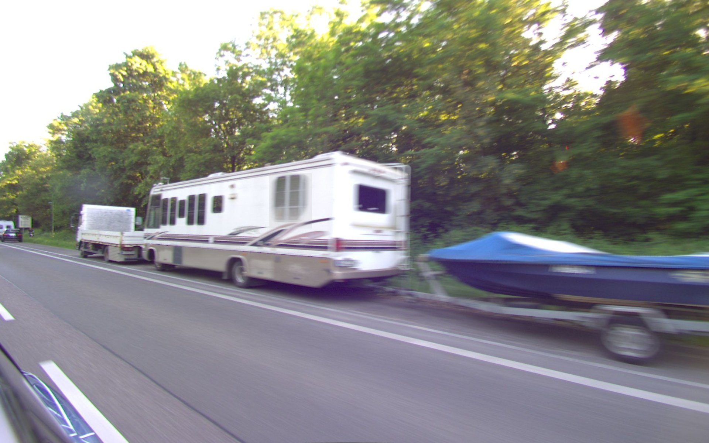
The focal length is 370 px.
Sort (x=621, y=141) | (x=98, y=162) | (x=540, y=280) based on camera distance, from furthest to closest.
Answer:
(x=98, y=162)
(x=621, y=141)
(x=540, y=280)

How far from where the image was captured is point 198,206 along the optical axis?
1146cm

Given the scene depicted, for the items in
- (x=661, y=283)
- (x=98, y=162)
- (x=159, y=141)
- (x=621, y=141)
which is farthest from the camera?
(x=98, y=162)

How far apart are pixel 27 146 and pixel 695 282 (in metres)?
101

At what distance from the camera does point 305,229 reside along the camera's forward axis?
8074mm

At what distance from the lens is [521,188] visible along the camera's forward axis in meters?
15.7

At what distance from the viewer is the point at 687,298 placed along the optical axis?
13.9 feet

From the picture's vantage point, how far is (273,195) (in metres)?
8.88

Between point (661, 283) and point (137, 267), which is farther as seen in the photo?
point (137, 267)

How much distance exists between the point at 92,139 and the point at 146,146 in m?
4.31

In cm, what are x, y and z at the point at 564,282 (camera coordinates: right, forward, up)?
(296, 506, -83)

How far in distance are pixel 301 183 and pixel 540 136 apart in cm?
1171

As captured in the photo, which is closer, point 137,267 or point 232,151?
point 137,267

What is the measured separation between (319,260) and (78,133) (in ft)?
145

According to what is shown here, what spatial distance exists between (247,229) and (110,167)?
1241 inches

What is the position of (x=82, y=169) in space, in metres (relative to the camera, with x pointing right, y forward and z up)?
(-28.71, 39.72, 5.30)

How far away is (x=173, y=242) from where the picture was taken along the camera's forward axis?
12414 millimetres

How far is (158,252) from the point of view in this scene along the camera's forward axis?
518 inches

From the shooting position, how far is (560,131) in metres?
13.4

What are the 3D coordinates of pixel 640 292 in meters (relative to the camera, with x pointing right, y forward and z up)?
(3.57, 4.50, -0.85)

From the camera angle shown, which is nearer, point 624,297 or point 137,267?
point 624,297

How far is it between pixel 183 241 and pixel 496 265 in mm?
9944

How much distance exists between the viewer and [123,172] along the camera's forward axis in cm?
3407
